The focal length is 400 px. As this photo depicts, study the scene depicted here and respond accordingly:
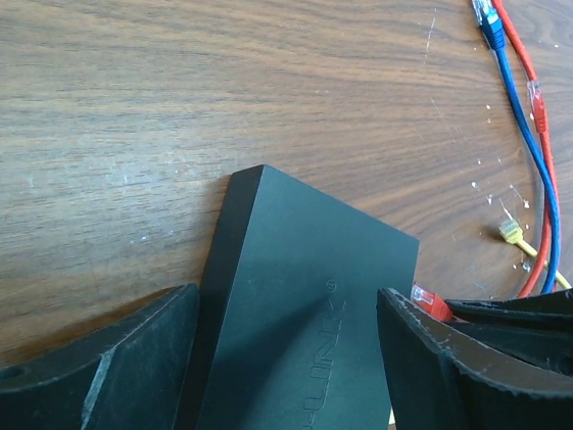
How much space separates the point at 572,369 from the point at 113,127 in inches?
8.14

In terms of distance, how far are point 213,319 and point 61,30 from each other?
0.108 m

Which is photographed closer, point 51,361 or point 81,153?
point 51,361

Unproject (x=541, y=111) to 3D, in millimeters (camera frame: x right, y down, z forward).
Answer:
(229, -93, 345)

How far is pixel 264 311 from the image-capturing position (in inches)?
5.65

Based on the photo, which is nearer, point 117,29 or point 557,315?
point 117,29

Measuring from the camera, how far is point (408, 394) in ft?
0.338

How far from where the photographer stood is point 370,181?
0.217 meters

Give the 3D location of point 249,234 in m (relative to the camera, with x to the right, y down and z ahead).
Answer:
(-0.013, 0.007, 0.142)

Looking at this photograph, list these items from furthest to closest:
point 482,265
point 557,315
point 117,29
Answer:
point 482,265 → point 557,315 → point 117,29

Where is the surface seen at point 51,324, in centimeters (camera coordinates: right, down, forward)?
(-7.4, 3.4, 12.7)

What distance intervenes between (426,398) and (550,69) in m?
0.417

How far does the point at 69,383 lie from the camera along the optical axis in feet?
0.224

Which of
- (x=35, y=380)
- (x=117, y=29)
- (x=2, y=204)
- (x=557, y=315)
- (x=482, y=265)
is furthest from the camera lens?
(x=482, y=265)

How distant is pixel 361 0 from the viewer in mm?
222

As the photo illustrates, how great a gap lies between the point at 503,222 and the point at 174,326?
0.914 ft

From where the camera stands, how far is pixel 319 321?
0.519ft

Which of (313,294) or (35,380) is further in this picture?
(313,294)

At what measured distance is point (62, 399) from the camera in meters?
0.066

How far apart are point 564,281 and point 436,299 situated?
0.761ft

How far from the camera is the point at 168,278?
0.490 feet

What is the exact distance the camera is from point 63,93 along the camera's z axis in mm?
134

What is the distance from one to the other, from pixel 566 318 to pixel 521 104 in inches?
9.17
